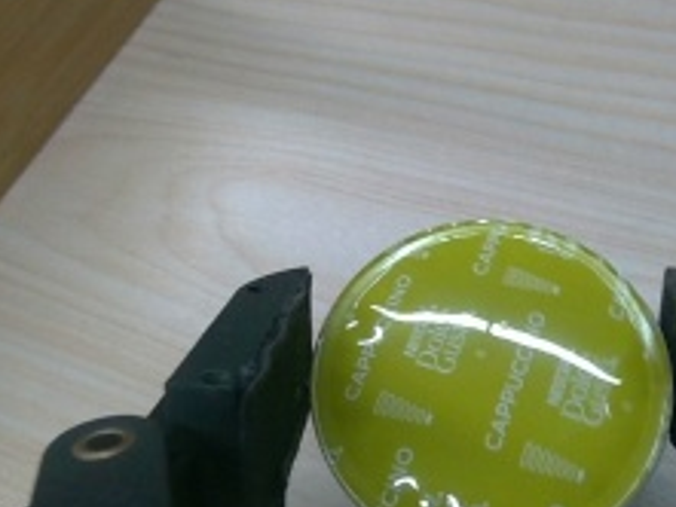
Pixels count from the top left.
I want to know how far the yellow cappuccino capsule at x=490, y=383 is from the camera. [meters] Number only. 0.083
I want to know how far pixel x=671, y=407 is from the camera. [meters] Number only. 0.080
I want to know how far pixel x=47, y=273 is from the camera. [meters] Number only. 0.170
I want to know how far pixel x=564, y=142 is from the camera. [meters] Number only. 0.160
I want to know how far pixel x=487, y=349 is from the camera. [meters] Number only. 0.085
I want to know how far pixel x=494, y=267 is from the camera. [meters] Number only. 0.088
